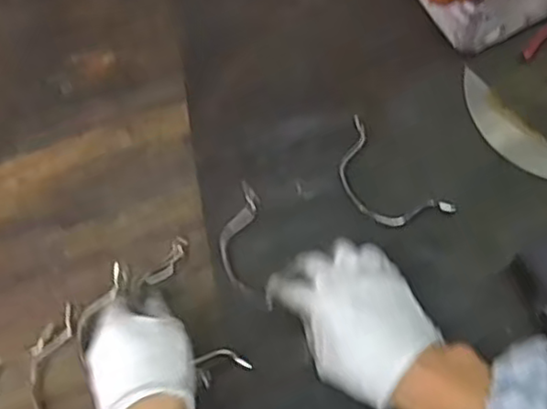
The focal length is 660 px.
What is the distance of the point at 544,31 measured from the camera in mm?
574

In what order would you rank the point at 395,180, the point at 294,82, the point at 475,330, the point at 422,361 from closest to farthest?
the point at 422,361
the point at 475,330
the point at 395,180
the point at 294,82

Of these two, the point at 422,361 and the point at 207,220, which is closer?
the point at 422,361

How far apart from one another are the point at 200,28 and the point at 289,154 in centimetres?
17.7

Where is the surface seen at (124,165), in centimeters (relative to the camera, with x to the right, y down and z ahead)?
(-13.1, -3.6, 63.0)

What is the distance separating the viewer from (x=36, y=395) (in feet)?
1.824

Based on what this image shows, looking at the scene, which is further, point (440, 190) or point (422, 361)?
point (440, 190)

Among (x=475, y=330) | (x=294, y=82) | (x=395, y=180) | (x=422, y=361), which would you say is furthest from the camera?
(x=294, y=82)

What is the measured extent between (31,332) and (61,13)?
33.0 cm

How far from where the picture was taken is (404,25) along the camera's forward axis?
0.614 meters

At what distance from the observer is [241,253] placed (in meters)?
0.566

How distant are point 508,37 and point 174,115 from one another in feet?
1.046

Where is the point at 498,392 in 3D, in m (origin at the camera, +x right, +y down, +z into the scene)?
(0.137, 0.115, 0.389)

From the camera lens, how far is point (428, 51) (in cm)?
59.8

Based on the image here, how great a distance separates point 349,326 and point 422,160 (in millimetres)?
186

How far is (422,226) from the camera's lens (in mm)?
539

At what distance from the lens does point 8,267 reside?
615mm

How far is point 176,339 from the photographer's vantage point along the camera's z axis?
456 mm

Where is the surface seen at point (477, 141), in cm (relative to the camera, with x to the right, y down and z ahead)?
(18.0, -5.6, 56.0)

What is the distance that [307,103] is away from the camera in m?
0.606

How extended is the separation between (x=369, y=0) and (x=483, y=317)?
0.324 m

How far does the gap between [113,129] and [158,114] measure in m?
0.044
